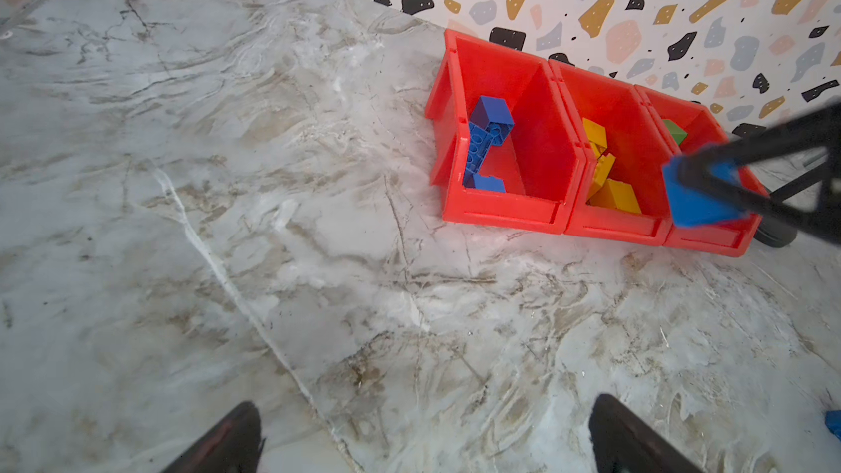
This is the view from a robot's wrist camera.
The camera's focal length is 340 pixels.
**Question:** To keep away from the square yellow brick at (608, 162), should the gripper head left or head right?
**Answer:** left

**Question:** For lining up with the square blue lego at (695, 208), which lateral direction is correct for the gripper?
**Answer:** right

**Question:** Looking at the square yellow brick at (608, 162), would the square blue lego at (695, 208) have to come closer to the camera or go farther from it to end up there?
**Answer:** farther

